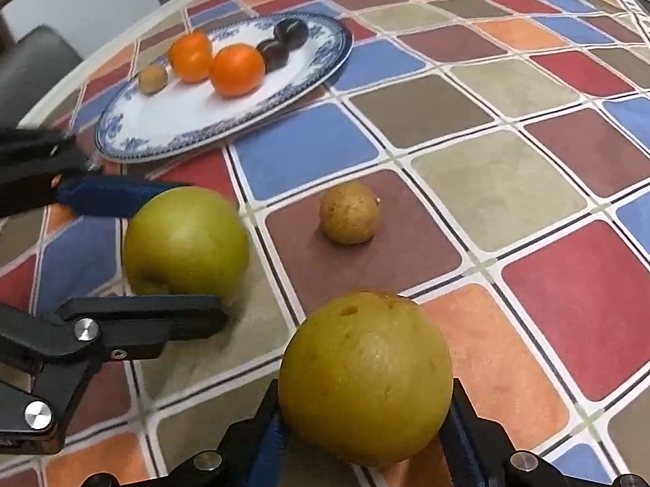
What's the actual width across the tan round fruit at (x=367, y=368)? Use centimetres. ~4.4 centimetres.
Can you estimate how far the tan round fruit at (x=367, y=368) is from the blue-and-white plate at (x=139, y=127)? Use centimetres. ~26.6 centimetres.
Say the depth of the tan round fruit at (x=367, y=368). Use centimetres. ~8.6 centimetres.
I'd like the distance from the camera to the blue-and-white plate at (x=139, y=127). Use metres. ~0.236 metres.
